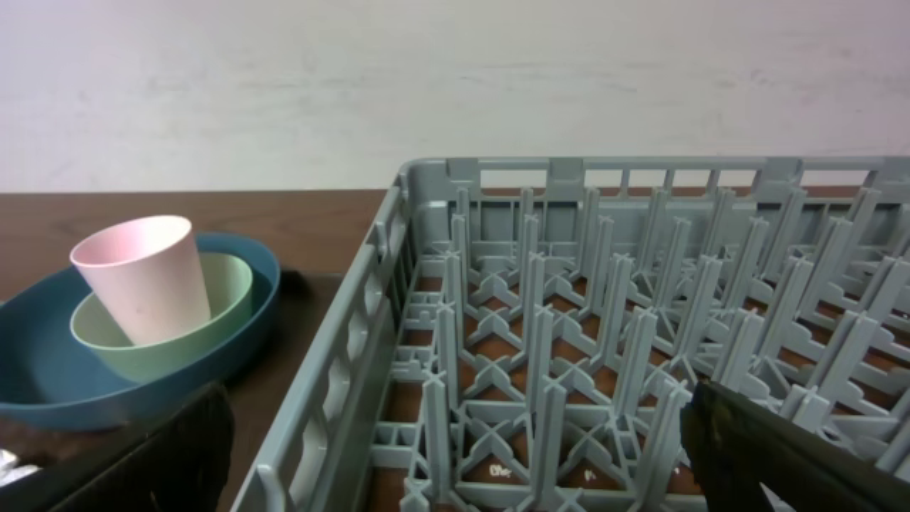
From the camera's view, does the pink cup add to the count of things on the gripper's right side?
no

If this photo were flipped left-to-right, on which side would the pink cup appear, left or right?
right

